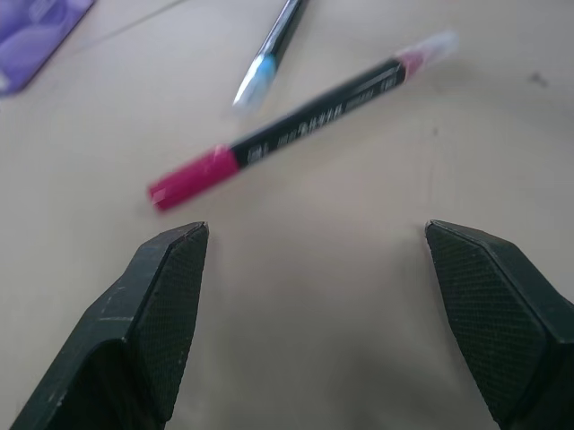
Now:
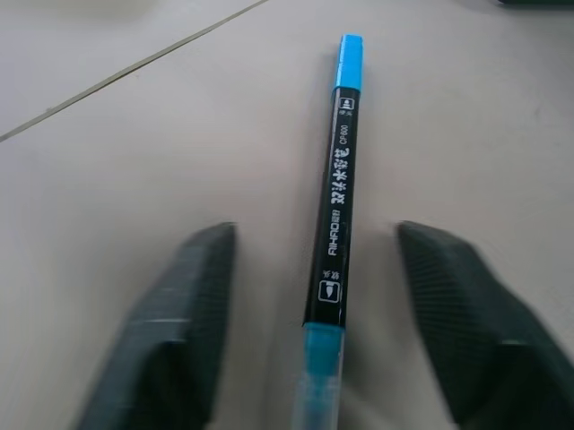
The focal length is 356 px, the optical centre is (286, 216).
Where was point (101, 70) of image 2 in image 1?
out of view
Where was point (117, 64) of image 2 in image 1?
out of view
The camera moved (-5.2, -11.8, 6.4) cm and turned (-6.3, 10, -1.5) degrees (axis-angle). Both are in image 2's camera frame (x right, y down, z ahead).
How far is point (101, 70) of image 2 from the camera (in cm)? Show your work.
Same point in image 1: out of view, so can't triangulate
Depth ≈ 13.0 cm
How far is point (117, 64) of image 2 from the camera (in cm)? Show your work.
Same point in image 1: out of view, so can't triangulate
Depth ≈ 13.2 cm
